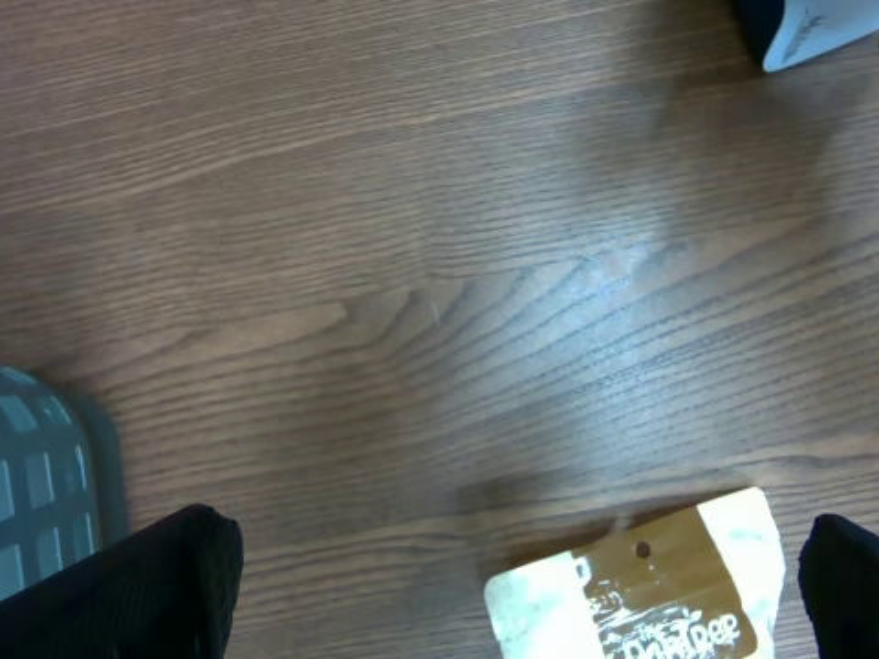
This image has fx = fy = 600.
Could the gripper sweep through the whole left half of the photo and hit the packet at (661, 594)?
No.
A puck slides from the grey basket at (26, 504) horizontally toward the right border of the image. Will it go over the image's central vertical line?
Yes.
Would a gripper starting at the right edge of the image have more or less risk of hitting the grey basket at (26, 504) than one at the left edge?
Less.
